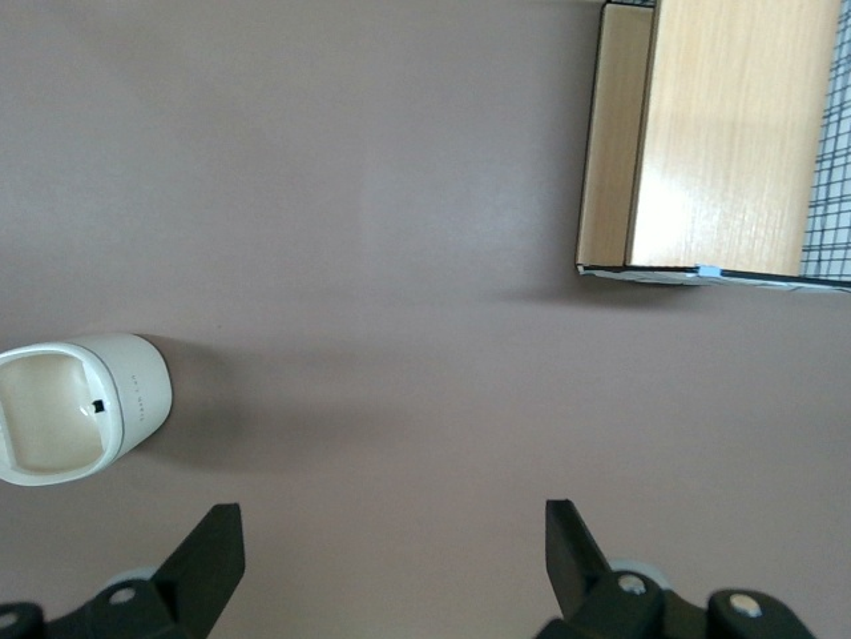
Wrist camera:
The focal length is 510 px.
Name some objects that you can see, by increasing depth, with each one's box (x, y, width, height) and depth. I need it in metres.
- light wooden box: [577, 0, 266, 288]; 0.425 m
- white plastic container: [0, 334, 172, 152]; 0.536 m

